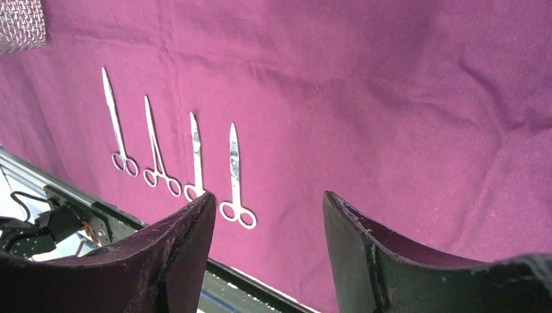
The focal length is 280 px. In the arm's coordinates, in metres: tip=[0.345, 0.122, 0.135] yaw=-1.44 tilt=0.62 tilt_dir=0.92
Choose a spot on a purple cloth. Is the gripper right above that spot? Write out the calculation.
Purple cloth: pixel (384, 97)
Going straight down, the gripper lands at: (331, 131)
Offset right in the picture ≈ 0.038 m
Offset up in the picture ≈ 0.034 m
Picture right, in the arm's axes = (cos(yaw), sin(yaw)) = (cos(-1.44), sin(-1.44)) = (0.130, -0.991)
Picture up, in the arm's axes = (-sin(yaw), cos(yaw)) = (0.991, 0.130)
Move = offset right × picture right + offset up × picture up = 0.038 × (0.130, -0.991) + 0.034 × (0.991, 0.130) = (0.039, -0.033) m
New position = tip + move = (0.345, 0.122) + (0.039, -0.033) = (0.384, 0.089) m
Length of the move = √(0.039² + (-0.033)²) = 0.051 m
Lined up (within 0.02 m)? 0.051 ≥ 0.02, so no
